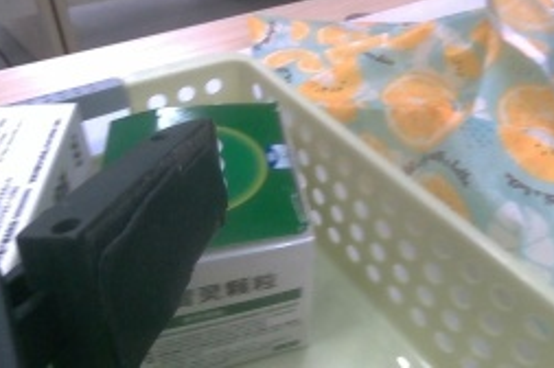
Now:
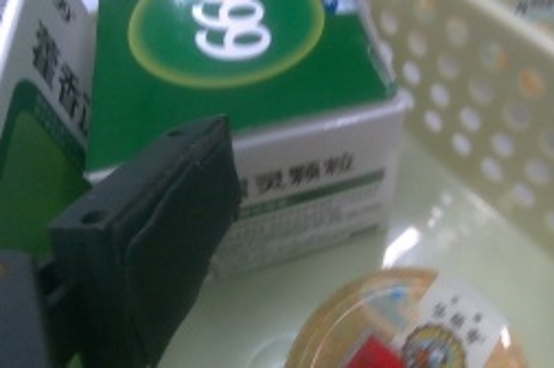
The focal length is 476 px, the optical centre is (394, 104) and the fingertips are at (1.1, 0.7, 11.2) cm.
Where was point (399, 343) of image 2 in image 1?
out of view
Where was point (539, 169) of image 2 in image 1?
[426, 295]
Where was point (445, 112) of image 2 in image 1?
[361, 246]
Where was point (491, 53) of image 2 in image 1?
[388, 202]
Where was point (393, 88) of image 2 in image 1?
[305, 225]
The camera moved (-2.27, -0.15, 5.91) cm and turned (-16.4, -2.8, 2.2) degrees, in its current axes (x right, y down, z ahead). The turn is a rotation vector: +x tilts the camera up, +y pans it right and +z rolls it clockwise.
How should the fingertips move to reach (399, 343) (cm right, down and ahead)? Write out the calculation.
Match in image 1: out of view, so can't triangulate
Depth ≈ 13.4 cm
Right of the camera = (x - centre x) * depth / focal length = (399 - 394) * 13.4 / 476 = 0.1 cm
Down from the camera = (y - centre y) * depth / focal length = (343 - 104) * 13.4 / 476 = 6.7 cm
From the fingertips = (right, down, depth) - fingertips = (0.1, 6.7, 13.4) - (1.1, 0.7, 11.2) = (-1.0, 6.0, 2.2) cm
If I closed now, would that point be between the fingertips? no
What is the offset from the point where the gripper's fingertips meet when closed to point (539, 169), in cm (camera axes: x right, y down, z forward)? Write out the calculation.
Match in image 1: (426, 295)
Lens distortion: small
Without the rotation = (426, 295) rotated by (16.4, 2.8, -2.2) degrees = (451, 148)
Shift in x = 451 - 539 = -88 px
Pixels from centre = 451 - 394 = 57 px
Depth = (focal length * move right - pixels from centre * move ahead) / shift = (476 * (-2.27) - 57 * 5.91) / (-88) = (-1080.52 - 336.87) / (-88) = -1417.39 / (-88) = 16.1 cm
Right of the camera = (x - centre x) * depth / focal length = (539 - 394) * 16.1 / 476 = 4.9 cm
Down from the camera = (y - centre y) * depth / focal length = (169 - 104) * 16.1 / 476 = 2.2 cm
From the fingertips = (right, down, depth) - fingertips = (4.9, 2.2, 16.1) - (1.1, 0.7, 11.2) = (3.8, 1.5, 4.9) cm
If I closed now, would that point be between the fingertips? no
